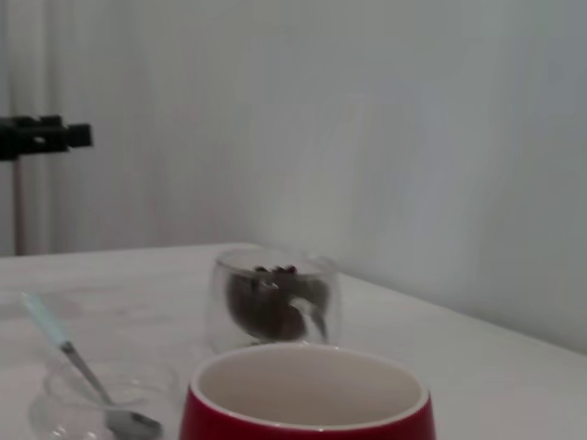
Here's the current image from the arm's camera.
depth margin pixel x=249, y=244 over pixel x=402, y=45 (inches): 10.5
pixel x=457, y=435 depth estimate (inches): 15.4
pixel x=481, y=203 depth value (inches): 25.6
farther from lens, pixel x=271, y=338 or pixel x=546, y=34: pixel x=546, y=34
estimated depth of pixel x=100, y=268 (inches): 30.2
